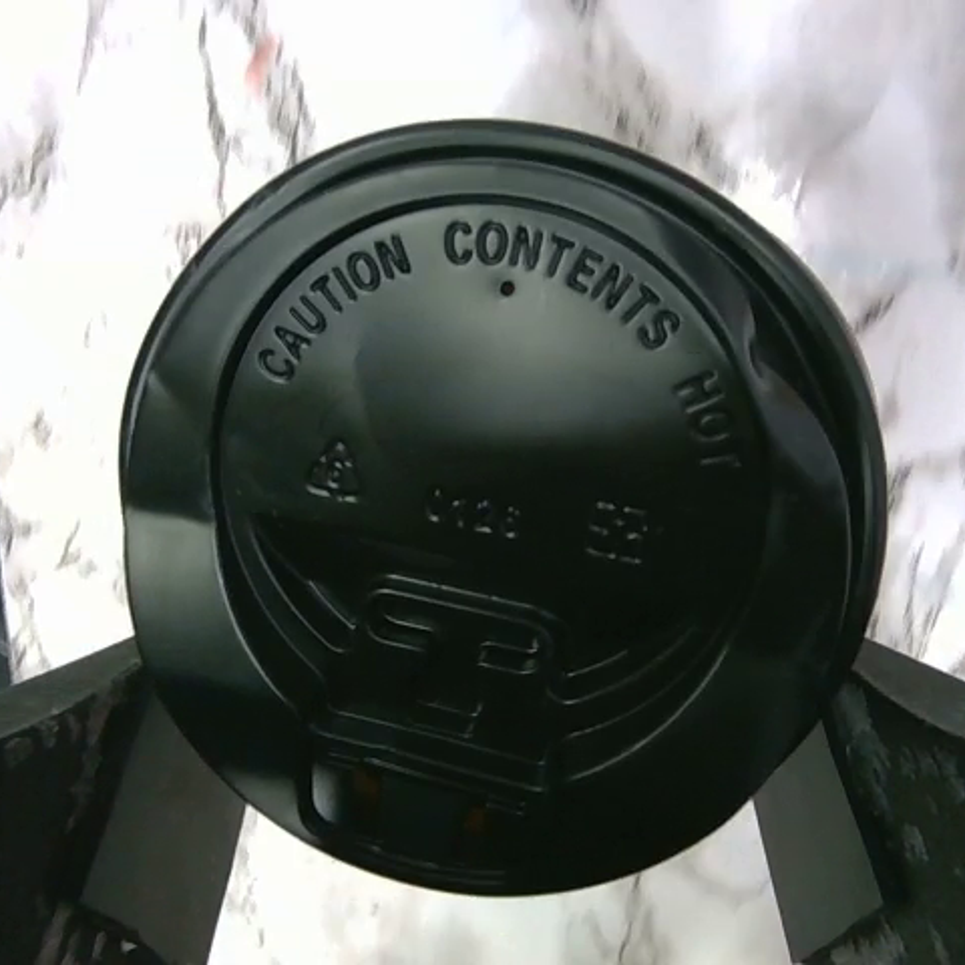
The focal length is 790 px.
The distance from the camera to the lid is 8.2 cm.
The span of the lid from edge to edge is 8.3 cm.
